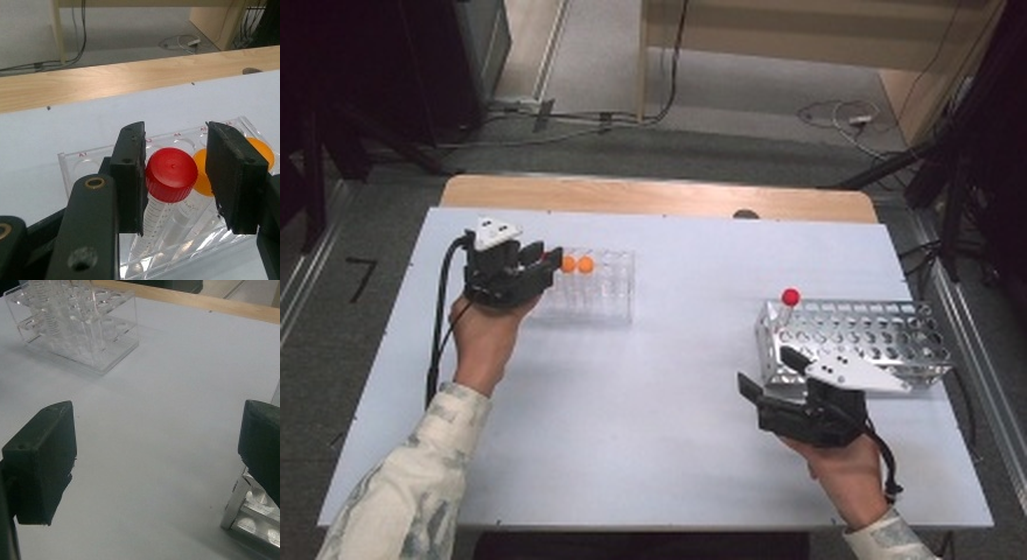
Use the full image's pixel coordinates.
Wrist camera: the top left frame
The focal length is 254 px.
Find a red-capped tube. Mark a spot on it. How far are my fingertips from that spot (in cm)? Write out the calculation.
Where the fingertips would meet: at (172, 144), depth ≈ 11.2 cm
Red-capped tube: at (172, 172), depth ≈ 9.0 cm
Ahead = object depth − fingertip depth = 9.0 − 11.2 = -2.2 cm
Right of the fingertips ≈ -0.2 cm
Down from the fingertips ≈ 0.9 cm
Straight-line distance = √(ahead² + right² + down²) = √((-2.2)² + (-0.2)² + 0.9²) = 2.4 cm
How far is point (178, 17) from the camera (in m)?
2.240
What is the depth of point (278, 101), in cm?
37.0
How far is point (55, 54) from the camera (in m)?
1.604
